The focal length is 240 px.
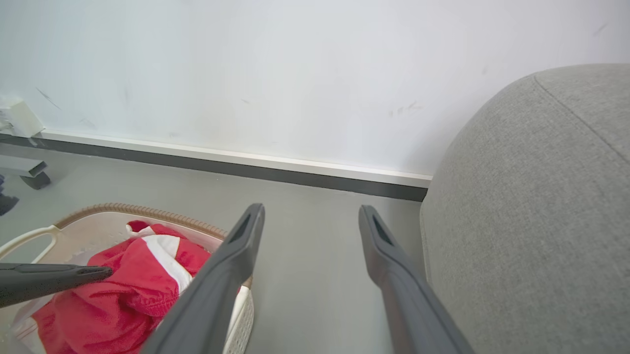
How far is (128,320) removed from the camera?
22.4cm

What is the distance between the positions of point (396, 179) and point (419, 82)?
0.197 meters

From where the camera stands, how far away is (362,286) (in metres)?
0.409

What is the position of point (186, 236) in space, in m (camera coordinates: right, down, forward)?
(-0.172, 0.056, 0.323)

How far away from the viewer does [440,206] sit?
0.970 feet

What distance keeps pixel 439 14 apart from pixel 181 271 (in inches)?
17.98

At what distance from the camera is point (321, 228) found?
493 mm

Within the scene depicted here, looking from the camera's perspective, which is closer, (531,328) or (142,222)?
(531,328)

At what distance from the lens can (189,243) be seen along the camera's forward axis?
30.5 cm

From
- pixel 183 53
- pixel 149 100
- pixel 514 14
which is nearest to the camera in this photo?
pixel 514 14

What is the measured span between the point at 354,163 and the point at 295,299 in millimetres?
295

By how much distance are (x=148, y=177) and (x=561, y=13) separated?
2.701 feet

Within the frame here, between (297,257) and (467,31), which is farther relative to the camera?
(297,257)

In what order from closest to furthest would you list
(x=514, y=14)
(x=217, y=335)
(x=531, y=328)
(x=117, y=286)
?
1. (x=217, y=335)
2. (x=531, y=328)
3. (x=117, y=286)
4. (x=514, y=14)

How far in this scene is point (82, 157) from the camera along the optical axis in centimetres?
65.0

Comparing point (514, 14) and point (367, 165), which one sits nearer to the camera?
point (514, 14)

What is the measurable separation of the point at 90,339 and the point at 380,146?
48.8 centimetres

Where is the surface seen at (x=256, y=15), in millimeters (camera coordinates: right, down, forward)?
(-87, -274, 355)

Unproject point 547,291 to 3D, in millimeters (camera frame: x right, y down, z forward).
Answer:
(132, 54, 127)

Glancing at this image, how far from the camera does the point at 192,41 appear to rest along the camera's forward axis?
400 millimetres

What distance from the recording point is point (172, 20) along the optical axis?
1.252 ft

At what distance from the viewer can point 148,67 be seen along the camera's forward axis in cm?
45.0

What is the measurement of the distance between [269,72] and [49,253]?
0.421m
